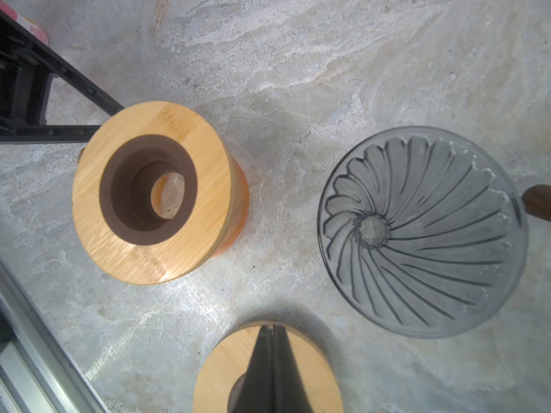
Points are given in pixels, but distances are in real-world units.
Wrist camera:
Please estimate how far pixel (319, 349) lies from pixel (325, 360). Roughly is fine.
About 1 cm
Give me the range from the camera to the dripper seen at (420, 232). Roughly is fine.
About 18 cm
Distance from pixel (518, 79) to pixel (25, 279)? Roughly is fine.
About 52 cm
Pixel (25, 279) is how far from the camera? Roughly is fine.
About 24 cm
Give me the range from the camera to pixel (381, 44). Roughly is fine.
About 23 cm
Depth ordering question: pixel (198, 30) in front of pixel (180, 214) relative to the camera? Answer yes or no.
No
is pixel (518, 79) closer than 9.4 cm to the camera
Answer yes or no.
No
